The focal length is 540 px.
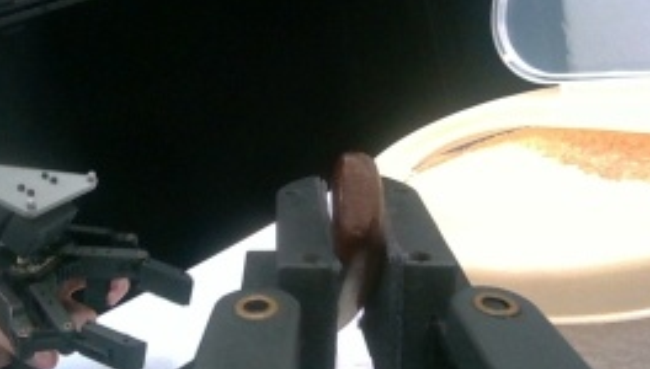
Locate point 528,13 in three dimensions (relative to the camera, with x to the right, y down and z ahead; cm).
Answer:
(12.3, -10.4, 33.2)

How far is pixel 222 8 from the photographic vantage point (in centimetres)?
123.9

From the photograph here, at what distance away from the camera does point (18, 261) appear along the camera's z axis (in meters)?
0.334

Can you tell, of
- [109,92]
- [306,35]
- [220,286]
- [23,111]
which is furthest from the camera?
[306,35]

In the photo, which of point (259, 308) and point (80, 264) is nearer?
point (259, 308)

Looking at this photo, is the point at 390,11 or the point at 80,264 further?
the point at 390,11

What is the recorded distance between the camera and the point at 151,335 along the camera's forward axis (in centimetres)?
49.5

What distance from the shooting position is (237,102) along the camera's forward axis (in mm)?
1310

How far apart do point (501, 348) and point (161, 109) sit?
1.222m

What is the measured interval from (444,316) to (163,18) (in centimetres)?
121.4

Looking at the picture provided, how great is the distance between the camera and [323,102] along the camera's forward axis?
4.767ft

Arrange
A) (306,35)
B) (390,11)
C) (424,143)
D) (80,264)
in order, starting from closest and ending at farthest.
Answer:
(424,143) < (80,264) < (306,35) < (390,11)

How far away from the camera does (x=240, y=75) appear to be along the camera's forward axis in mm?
1299

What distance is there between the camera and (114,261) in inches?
14.38

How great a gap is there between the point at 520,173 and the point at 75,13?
1041mm

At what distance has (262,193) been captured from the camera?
4.602ft

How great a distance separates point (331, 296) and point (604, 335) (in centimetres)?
15.6

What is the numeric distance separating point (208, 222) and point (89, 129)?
1.199 ft

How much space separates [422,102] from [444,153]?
1354mm

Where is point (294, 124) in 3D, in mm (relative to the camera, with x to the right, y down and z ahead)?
(-83, -159, 1415)

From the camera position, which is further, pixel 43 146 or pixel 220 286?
pixel 43 146

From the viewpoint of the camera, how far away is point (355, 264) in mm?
89

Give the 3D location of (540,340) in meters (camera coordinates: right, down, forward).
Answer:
(0.026, 0.019, 0.065)
